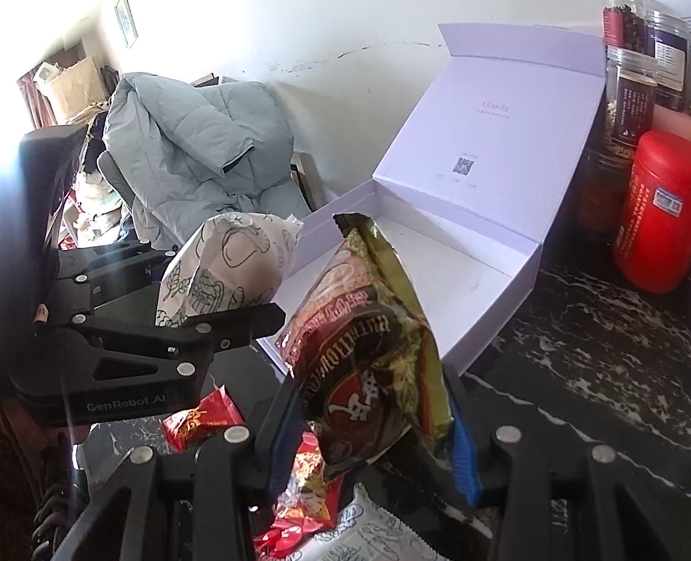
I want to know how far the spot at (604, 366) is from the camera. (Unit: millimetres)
About 212 millimetres
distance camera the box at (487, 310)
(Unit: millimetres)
About 222 millimetres
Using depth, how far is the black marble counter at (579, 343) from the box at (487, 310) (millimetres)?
About 110 millimetres
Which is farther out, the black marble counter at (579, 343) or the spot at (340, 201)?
The spot at (340, 201)
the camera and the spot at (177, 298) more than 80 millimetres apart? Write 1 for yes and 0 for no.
1
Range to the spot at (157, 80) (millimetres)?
About 660 millimetres
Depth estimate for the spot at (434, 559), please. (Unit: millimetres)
About 148 millimetres
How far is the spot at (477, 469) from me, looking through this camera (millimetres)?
About 64 millimetres
